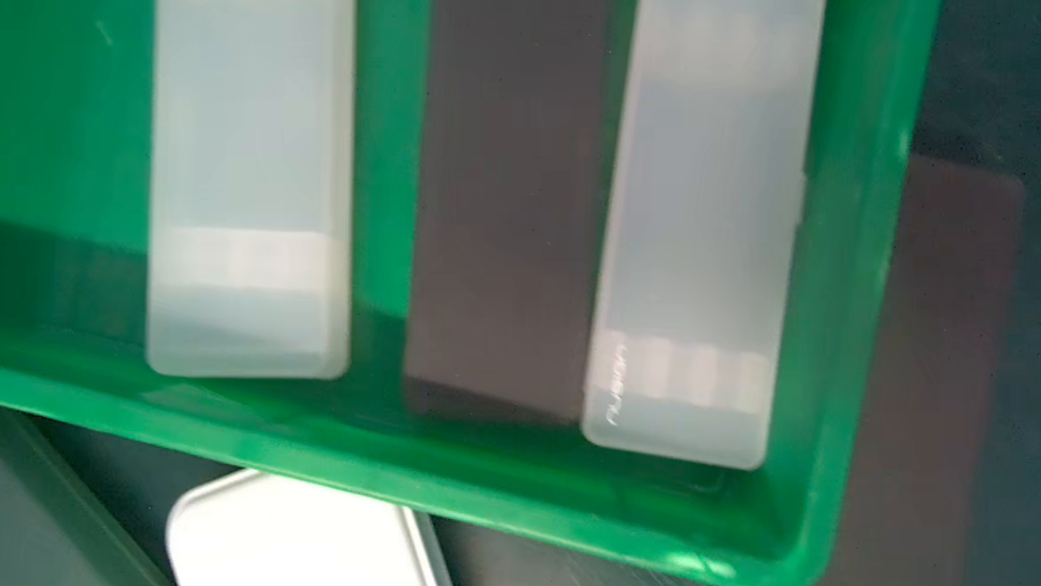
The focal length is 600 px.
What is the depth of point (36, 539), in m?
0.23
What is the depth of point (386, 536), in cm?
22.0
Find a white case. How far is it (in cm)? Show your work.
Position in the image: (704, 214)
Edge pixels: (615, 169), (802, 196)
Size in pixels = sqrt((802 - 615)**2 + (196 - 169)**2) = 189 px
Actual size ~ 6.9 cm
Depth = focal length * actual size / size in pixels = 600 * 6.9 / 189 = 21.9 cm
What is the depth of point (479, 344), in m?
0.22
